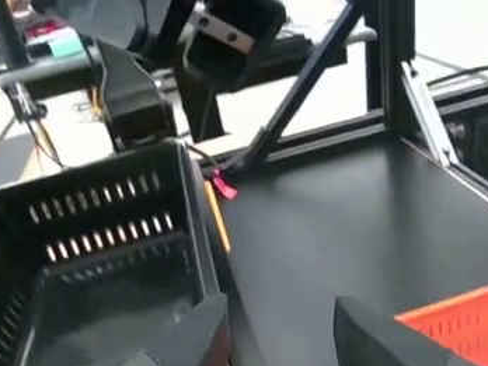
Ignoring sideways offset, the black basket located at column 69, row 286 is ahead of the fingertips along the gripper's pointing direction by 13.5cm.
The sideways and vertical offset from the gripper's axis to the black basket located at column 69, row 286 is 10.8cm left and 6.1cm down.
